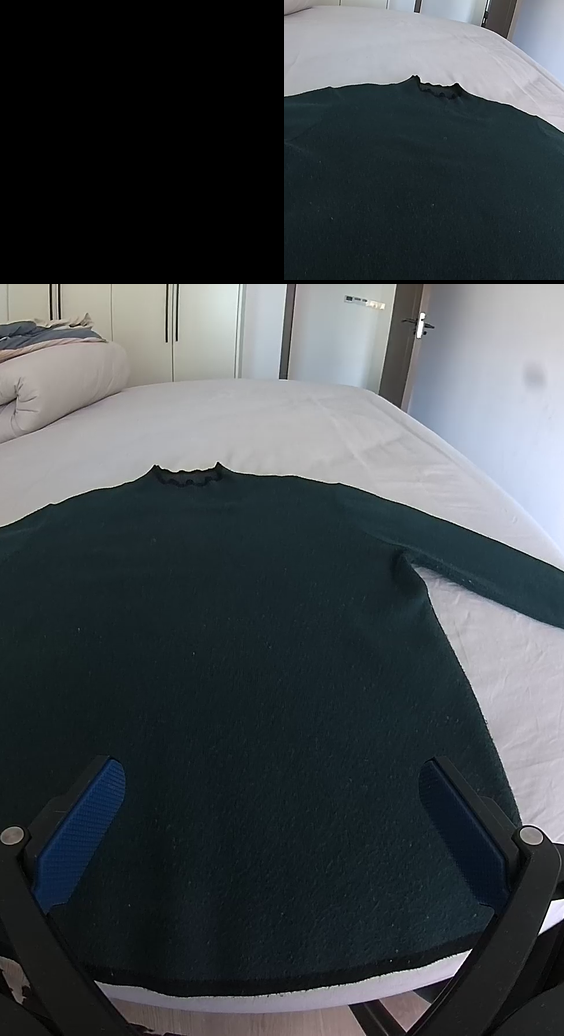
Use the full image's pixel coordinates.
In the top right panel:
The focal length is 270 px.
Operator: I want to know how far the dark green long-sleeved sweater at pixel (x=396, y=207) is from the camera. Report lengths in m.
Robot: 0.238 m
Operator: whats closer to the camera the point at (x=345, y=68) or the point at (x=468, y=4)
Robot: The point at (x=345, y=68)
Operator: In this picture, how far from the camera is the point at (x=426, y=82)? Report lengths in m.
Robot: 0.513 m
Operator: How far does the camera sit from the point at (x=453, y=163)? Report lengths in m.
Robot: 0.315 m
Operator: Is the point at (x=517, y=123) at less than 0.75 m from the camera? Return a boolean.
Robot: True
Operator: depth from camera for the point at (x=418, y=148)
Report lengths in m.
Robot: 0.321 m
